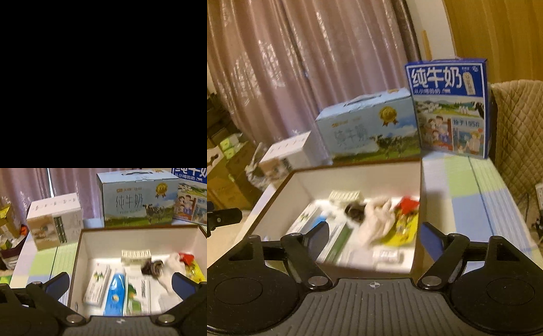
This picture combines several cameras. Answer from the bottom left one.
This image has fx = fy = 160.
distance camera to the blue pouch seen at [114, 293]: 378 millimeters.
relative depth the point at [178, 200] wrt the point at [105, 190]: 112 millimeters.
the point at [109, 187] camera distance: 441 millimeters.
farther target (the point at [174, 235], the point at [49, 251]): The point at [49, 251].
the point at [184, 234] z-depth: 414 millimeters.
